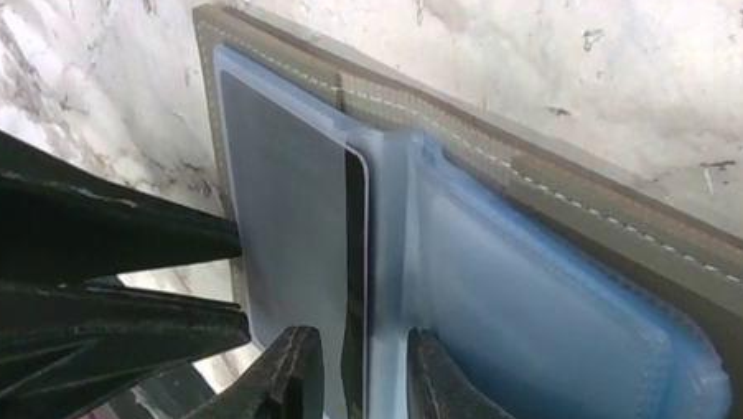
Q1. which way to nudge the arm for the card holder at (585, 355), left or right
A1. Right

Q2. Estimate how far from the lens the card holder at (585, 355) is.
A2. 106 mm

